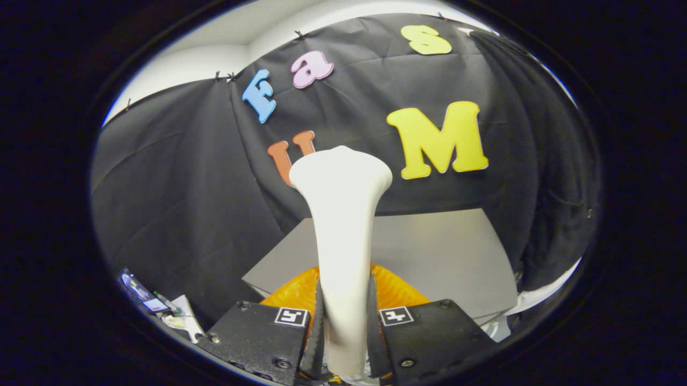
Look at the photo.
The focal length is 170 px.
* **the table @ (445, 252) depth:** 10.7 inches.
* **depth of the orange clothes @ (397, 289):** 3.5 inches.
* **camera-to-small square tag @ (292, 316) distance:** 2.2 inches.
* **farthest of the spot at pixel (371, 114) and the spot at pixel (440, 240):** The spot at pixel (371, 114).
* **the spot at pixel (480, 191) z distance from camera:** 22.0 inches.
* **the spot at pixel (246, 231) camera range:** 30.7 inches.
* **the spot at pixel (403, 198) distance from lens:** 28.0 inches.
